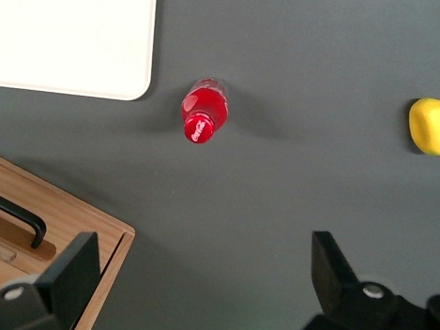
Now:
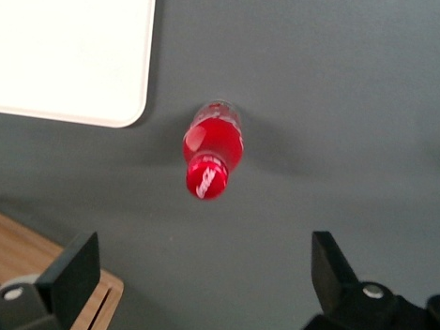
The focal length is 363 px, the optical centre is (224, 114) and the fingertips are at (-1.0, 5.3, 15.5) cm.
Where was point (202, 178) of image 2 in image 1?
[195, 128]
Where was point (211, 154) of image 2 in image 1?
[202, 111]
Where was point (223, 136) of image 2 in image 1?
[212, 100]
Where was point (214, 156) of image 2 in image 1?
[204, 112]
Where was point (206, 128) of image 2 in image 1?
[198, 95]
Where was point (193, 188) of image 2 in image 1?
[189, 136]
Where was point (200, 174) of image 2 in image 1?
[194, 126]
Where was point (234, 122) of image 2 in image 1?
[220, 91]
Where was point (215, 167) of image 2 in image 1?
[205, 119]
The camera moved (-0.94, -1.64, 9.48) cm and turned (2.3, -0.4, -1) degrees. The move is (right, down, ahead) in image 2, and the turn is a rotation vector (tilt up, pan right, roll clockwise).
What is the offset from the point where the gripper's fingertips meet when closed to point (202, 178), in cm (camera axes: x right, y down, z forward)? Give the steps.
Match in image 1: (195, 128)
Lens distortion: small
With the camera's turn undone = (195, 128) rotated by (-2.3, 0.4, 1) degrees = (197, 142)
Parallax in y = 142 - 178 = -36 px
Pixels from centre = 142 - 114 = 28 px
Depth = (focal length * move down - pixels from centre * move ahead) / parallax = (363 * (-1.64) - 28 * 9.48) / (-36) = (-595.32 - 265.44) / (-36) = -860.76 / (-36) = 23.9 cm
Right of the camera = (x - centre x) * depth / focal length = (202 - 224) * 23.9 / 363 = -1.4 cm
Down from the camera = (y - centre y) * depth / focal length = (178 - 114) * 23.9 / 363 = 4.2 cm
Offset = (right, down, depth) - fingertips = (-1.4, 4.2, 23.9) - (-1.0, 5.3, 15.5) = (-0.4, -1.1, 8.4) cm
Between the fingers? no
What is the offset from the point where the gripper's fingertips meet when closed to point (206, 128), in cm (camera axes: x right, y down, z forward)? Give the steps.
Match in image 1: (198, 95)
Lens distortion: small
With the camera's turn undone = (198, 95) rotated by (-2.3, 0.4, 1) degrees = (201, 109)
Parallax in y = 109 - 128 = -19 px
Pixels from centre = 109 - 114 = -5 px
Depth = (focal length * move down - pixels from centre * move ahead) / parallax = (363 * (-1.64) - (-5) * 9.48) / (-19) = (-595.32 - (-47.4)) / (-19) = -547.92 / (-19) = 28.8 cm
Right of the camera = (x - centre x) * depth / focal length = (206 - 224) * 28.8 / 363 = -1.4 cm
Down from the camera = (y - centre y) * depth / focal length = (128 - 114) * 28.8 / 363 = 1.1 cm
Offset = (right, down, depth) - fingertips = (-1.4, 1.1, 28.8) - (-1.0, 5.3, 15.5) = (-0.4, -4.2, 13.3) cm
Between the fingers? no
